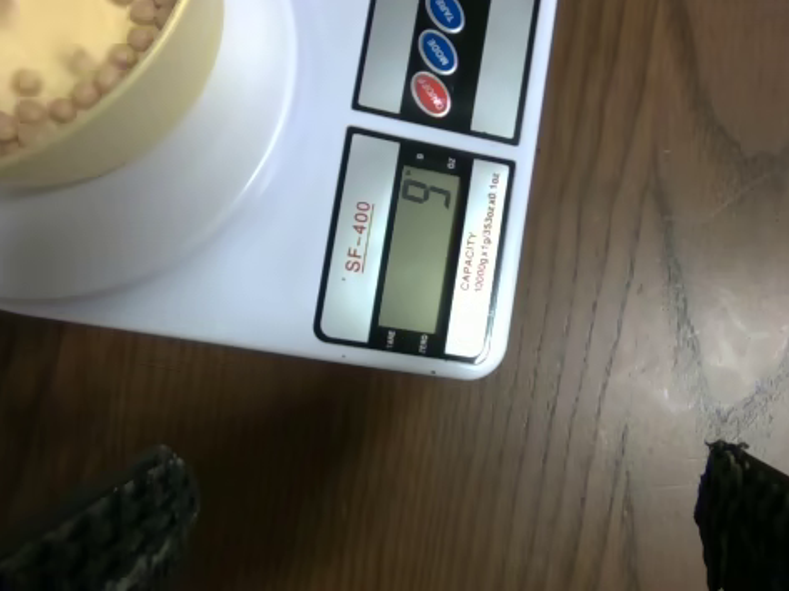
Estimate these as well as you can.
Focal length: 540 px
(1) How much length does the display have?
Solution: 5.2 centimetres.
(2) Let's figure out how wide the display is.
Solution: 1.9 centimetres.
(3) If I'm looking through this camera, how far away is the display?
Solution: 17.4 centimetres.
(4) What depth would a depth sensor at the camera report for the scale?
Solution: 15.8 centimetres.
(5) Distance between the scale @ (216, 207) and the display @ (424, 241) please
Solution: 6.3 centimetres.
